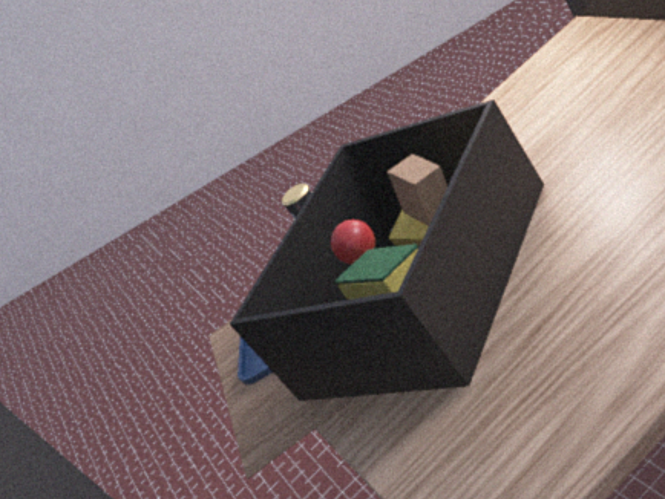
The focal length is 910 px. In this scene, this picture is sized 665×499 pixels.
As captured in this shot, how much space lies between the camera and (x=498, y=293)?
124.5cm

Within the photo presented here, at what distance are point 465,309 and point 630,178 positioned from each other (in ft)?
1.089

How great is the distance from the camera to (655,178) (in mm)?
1250

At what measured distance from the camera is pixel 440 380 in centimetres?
117.1

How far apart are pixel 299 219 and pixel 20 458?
1.736 ft

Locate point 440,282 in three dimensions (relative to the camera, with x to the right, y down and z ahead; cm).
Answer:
(13.6, 4.2, 114.5)

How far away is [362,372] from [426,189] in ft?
0.967

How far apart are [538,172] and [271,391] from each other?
54.2cm

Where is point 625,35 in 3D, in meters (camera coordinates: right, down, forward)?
(0.529, -0.386, 1.606)

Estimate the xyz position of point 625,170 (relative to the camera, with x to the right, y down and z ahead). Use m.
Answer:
(0.429, -0.115, 1.303)

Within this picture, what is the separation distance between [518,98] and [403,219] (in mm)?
399

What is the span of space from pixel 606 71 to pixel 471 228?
52.5 centimetres

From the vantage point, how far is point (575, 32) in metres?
1.732

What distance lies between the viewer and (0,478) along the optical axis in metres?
1.224

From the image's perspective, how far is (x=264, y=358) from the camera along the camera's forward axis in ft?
4.280

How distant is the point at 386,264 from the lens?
3.918 feet

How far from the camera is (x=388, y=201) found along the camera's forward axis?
155.6 cm

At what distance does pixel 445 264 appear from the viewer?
45.63 inches
